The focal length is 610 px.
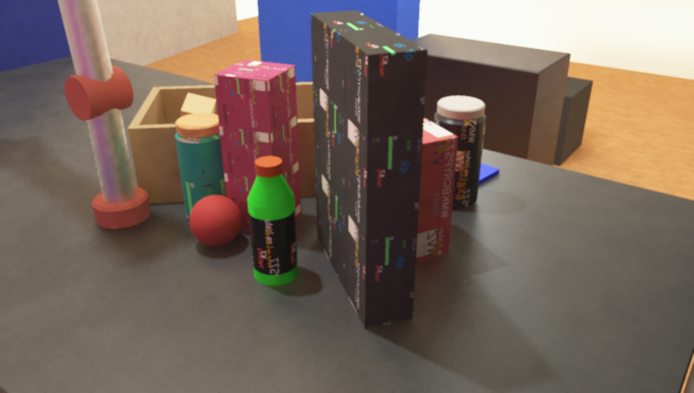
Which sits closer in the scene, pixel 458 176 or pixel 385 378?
pixel 385 378

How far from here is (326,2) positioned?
2.465 metres

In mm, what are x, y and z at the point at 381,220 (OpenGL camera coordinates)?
(34, -24, -598)

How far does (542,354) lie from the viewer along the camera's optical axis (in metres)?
0.616

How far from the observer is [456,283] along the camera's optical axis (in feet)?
2.385

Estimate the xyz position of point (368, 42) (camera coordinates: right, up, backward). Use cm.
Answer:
(2.0, 14.2, -55.9)

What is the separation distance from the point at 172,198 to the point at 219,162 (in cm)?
14.0

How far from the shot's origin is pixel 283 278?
2.374 ft

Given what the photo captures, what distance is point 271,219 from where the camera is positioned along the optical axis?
68.4cm

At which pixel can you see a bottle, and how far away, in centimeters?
(272,224), 68.7 centimeters

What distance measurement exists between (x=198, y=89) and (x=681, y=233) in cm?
77.3

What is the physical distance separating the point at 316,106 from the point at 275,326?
0.260 metres

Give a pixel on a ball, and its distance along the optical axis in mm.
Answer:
(215, 220), 764 mm

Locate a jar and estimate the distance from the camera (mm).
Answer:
(470, 143), 842 mm

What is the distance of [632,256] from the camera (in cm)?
77.8

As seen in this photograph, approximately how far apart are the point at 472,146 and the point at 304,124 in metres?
0.241

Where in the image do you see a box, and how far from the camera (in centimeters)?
[257,127], 75.1 centimeters

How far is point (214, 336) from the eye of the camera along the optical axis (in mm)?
643

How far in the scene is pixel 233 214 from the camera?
2.556 ft

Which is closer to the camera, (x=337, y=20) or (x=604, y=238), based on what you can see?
(x=337, y=20)

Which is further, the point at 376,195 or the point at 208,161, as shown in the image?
the point at 208,161
